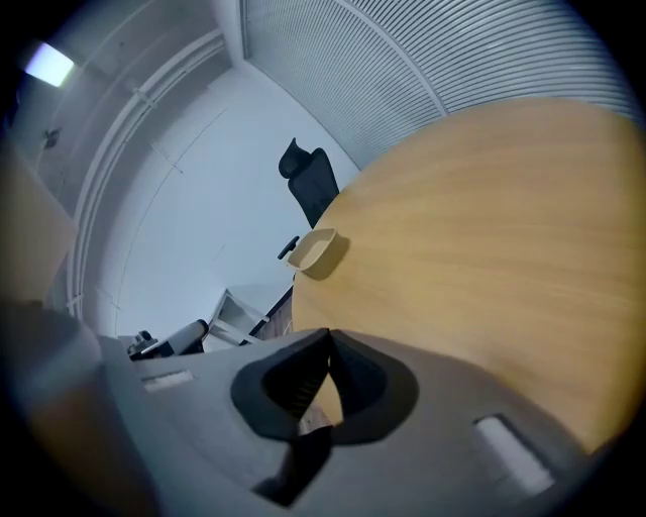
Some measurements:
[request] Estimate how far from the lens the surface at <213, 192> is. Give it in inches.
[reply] 59.7 inches
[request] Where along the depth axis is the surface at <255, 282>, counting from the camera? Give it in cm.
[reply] 198.4 centimeters
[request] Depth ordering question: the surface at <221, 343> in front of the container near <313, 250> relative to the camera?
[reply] no
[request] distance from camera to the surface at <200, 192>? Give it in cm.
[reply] 146.7 centimeters
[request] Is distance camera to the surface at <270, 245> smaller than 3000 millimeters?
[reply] yes
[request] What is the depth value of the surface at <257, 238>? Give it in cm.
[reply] 183.1 centimeters
